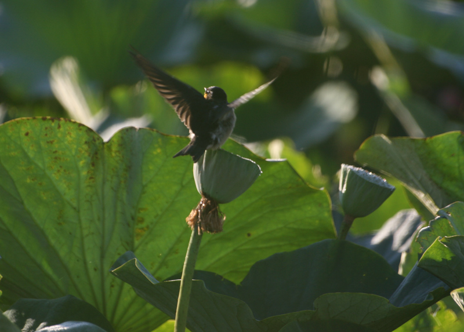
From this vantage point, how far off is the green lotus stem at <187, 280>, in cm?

It's roughly 91 centimetres from the lens.

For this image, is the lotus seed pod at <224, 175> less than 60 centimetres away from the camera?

Nope.

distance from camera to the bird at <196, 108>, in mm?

Looks like 1002 millimetres.

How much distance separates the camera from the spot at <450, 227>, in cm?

It's about 101 centimetres away.

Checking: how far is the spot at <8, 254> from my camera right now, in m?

Close to 1.09 metres.

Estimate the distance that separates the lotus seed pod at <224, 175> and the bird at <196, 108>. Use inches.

I get 5 inches.

